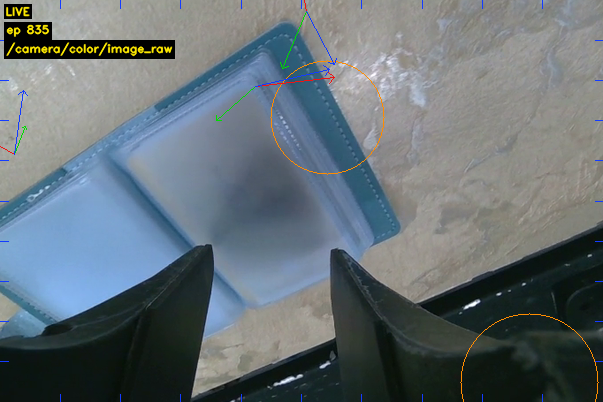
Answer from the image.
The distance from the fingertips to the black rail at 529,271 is 15.1 cm.
